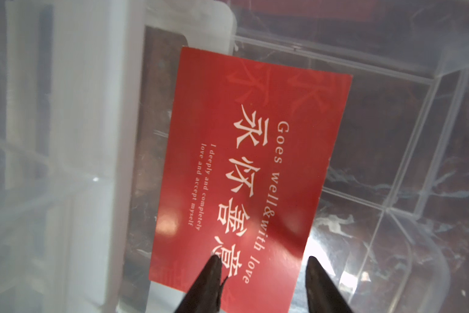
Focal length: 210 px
**Is the red postcard at pixel x=250, y=168 beyond where the jaws end up after a 7 cm advance along their pointing direction?**
No

**Before grasping the red postcard at pixel x=250, y=168, what lateral and vertical alignment move is needed, in cm? No need to be exact. Tell me briefly.**
Roughly 1 cm left and 3 cm up.

